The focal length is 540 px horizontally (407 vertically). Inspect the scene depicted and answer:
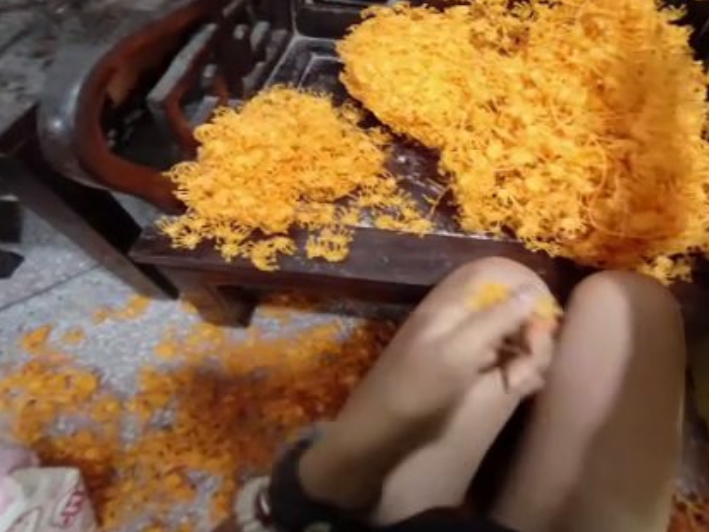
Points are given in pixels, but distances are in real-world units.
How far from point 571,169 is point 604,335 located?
0.616 ft

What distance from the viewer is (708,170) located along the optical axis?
16.25 inches

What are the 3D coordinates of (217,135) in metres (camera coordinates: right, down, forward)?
(-0.140, -0.172, 0.542)

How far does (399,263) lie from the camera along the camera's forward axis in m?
0.553

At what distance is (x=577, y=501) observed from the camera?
433 mm

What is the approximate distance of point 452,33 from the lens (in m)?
0.563

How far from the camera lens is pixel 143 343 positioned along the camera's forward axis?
2.901ft

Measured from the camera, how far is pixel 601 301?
1.413 ft

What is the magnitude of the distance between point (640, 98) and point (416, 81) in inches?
9.22

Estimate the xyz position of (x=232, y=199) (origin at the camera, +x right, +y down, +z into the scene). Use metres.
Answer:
(-0.117, -0.085, 0.536)

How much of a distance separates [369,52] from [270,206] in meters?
0.260

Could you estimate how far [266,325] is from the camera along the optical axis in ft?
2.928

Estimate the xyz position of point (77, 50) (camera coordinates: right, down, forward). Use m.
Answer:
(-0.195, -0.197, 0.366)

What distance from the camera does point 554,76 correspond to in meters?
0.494

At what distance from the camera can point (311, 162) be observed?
1.877 feet

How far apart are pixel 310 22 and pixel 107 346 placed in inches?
27.16
